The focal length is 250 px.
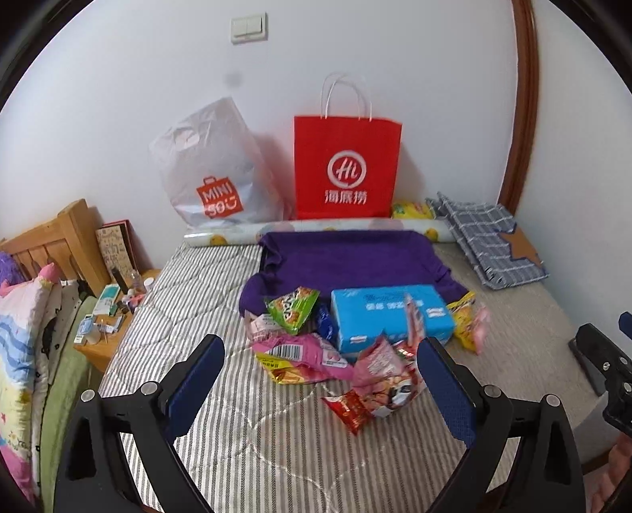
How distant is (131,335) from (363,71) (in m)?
0.731

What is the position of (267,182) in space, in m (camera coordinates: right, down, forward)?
(-0.108, -0.167, 0.530)

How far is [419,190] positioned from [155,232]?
837 mm

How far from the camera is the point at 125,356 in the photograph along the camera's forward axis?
0.894ft

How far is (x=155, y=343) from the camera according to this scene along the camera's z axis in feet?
0.997

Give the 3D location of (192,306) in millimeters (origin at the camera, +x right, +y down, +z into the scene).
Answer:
(-211, 83, 377)

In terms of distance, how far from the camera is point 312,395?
25.4 centimetres

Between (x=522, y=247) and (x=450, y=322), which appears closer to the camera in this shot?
(x=450, y=322)

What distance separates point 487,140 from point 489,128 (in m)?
0.042

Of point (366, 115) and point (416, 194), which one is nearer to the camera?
point (366, 115)

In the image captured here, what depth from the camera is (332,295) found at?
328 millimetres

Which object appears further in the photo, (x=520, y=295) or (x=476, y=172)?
(x=476, y=172)

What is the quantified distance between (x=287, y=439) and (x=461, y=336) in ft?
0.860

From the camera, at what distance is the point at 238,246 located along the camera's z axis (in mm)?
536

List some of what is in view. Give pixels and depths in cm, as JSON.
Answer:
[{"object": "purple towel", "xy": [348, 257], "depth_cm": 49.3}, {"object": "white plastic bag", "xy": [216, 173], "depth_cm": 45.8}, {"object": "snack packets", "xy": [316, 357], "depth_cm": 24.3}, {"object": "blue tissue pack", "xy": [390, 315], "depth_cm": 28.7}, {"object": "red paper bag", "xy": [347, 167], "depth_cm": 51.4}]

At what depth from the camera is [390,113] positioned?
535 mm

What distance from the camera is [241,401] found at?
0.243 meters

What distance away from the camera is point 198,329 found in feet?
1.102
